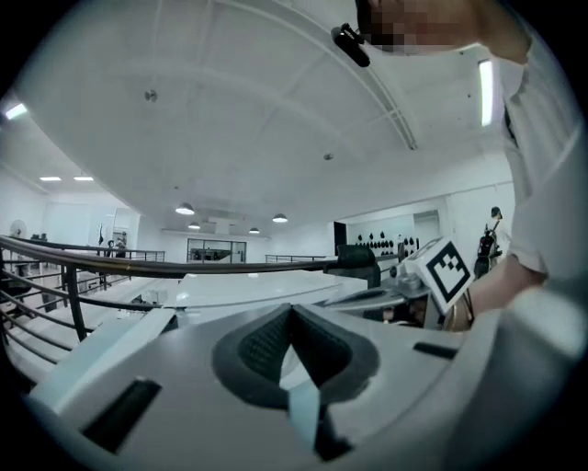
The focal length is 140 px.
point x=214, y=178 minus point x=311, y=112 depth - 6ft
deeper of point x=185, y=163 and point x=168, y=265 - point x=185, y=163
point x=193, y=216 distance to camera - 17ft
